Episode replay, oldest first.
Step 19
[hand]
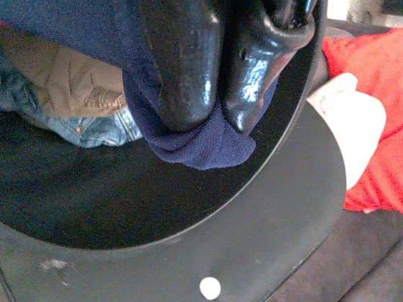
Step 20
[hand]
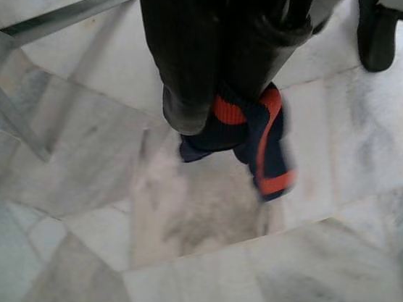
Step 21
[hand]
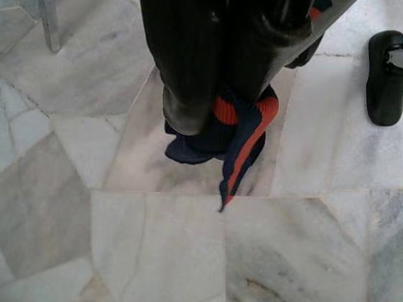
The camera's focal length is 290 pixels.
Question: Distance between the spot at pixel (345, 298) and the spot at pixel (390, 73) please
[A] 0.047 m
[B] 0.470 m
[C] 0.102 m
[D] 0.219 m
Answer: [B] 0.470 m

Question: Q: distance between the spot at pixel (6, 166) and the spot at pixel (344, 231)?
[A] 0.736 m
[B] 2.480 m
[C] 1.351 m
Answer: [A] 0.736 m

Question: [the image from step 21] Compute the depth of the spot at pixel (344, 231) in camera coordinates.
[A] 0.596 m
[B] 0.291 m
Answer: [A] 0.596 m

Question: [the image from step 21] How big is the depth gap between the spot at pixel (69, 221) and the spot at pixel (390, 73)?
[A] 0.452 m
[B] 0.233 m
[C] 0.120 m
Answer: [C] 0.120 m

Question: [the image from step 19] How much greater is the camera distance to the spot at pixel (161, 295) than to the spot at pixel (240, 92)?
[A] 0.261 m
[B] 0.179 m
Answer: [B] 0.179 m

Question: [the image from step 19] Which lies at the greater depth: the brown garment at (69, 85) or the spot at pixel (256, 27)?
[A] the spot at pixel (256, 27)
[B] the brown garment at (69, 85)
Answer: [B] the brown garment at (69, 85)

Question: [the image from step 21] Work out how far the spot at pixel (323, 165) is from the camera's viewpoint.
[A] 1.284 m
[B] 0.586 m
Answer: [B] 0.586 m

